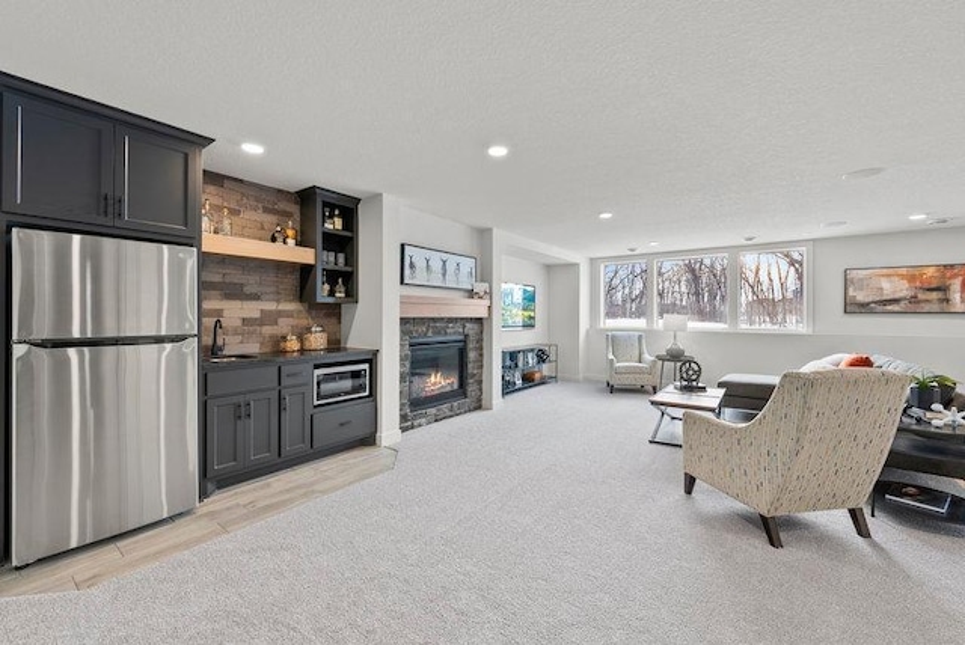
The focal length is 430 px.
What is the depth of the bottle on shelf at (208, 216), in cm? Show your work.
Edges: (207, 199), (207, 233)
Actual size ≈ 26.1 cm
Size in the image = 233 − 199 = 34 px
Distance from the camera = focal length × actual size ÷ size in the image = 430 × 26.1 ÷ 34 = 330.1 cm
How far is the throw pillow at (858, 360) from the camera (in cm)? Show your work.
Edges: (839, 364), (874, 364)
Actual size ≈ 33.7 cm
Size in the image = 874 − 839 = 35 px
Distance from the camera = focal length × actual size ÷ size in the image = 430 × 33.7 ÷ 35 = 414.0 cm
